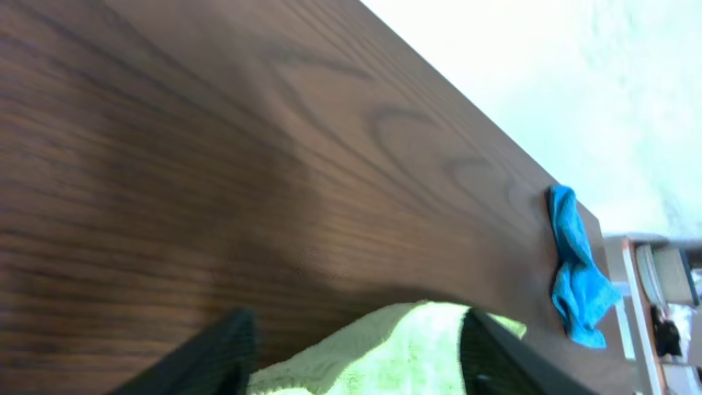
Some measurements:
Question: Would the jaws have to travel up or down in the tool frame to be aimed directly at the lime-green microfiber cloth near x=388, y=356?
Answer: Shift down.

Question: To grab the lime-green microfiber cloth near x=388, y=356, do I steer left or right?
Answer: Right for the lime-green microfiber cloth near x=388, y=356.

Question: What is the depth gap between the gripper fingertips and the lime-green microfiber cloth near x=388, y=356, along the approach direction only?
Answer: Around 8.3 centimetres to go.

